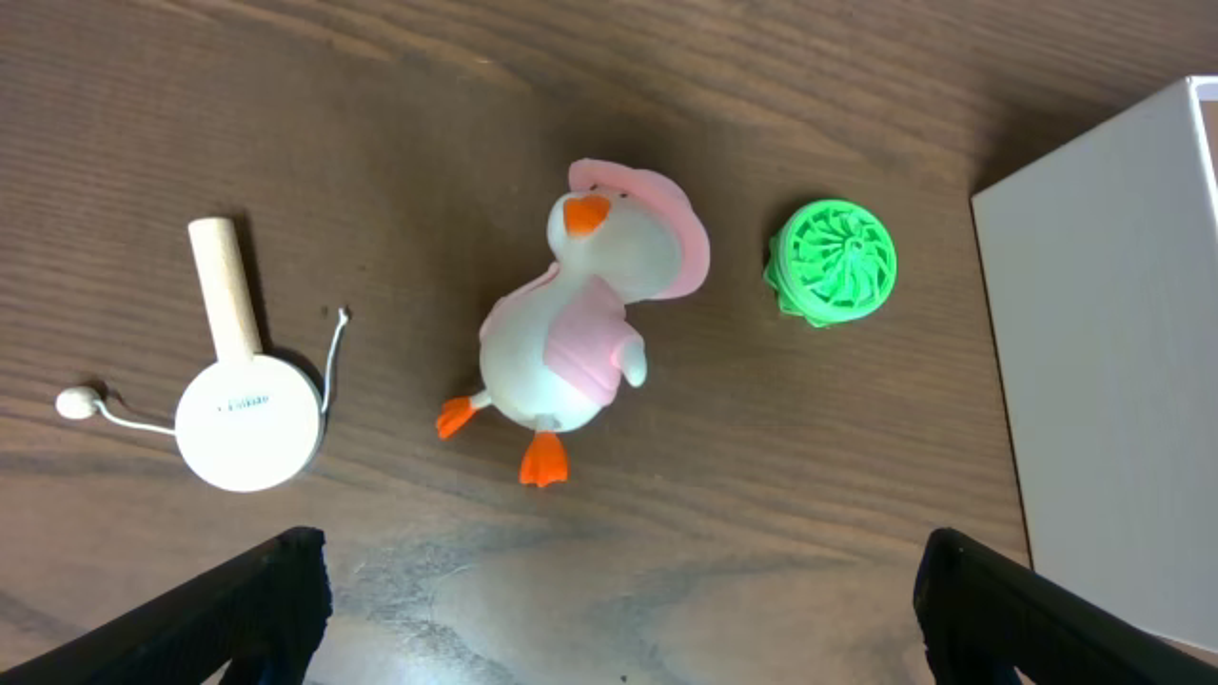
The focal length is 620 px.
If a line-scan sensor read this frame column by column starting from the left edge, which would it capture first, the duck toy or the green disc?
the duck toy
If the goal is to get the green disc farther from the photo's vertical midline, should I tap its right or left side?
left
